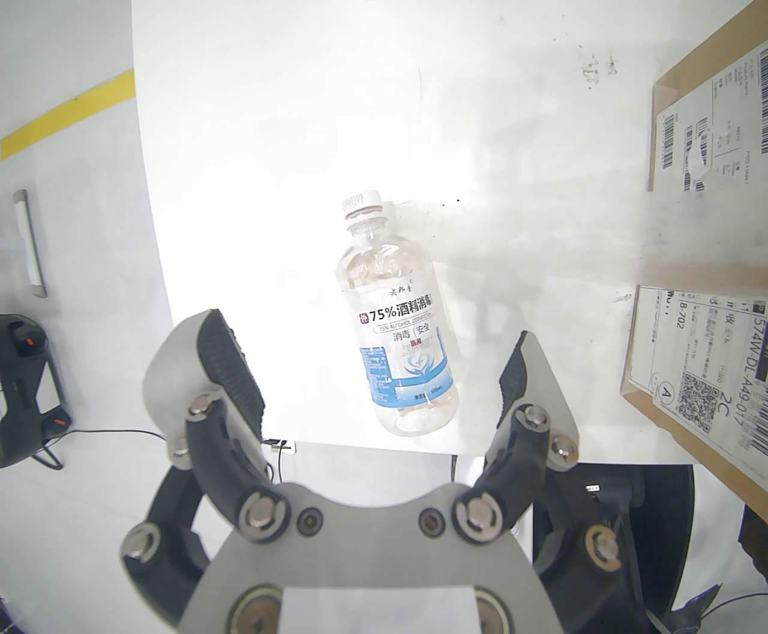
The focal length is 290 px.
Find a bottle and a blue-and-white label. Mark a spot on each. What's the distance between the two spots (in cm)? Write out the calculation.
Bottle: pixel (387, 280), depth ≈ 18.6 cm
Blue-and-white label: pixel (398, 320), depth ≈ 18.8 cm
Gap in the image plane ≈ 2.7 cm
Depth gap = 18.8 - 18.6 = 0.2 cm
Distance = sqrt(gap in the image plane^2 + depth gap^2) = sqrt(2.7^2 + 0.2^2) = 2.7 cm
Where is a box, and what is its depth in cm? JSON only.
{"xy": [670, 353], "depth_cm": 17.5}
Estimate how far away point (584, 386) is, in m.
0.234
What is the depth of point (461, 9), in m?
0.194
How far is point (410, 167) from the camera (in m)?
0.227
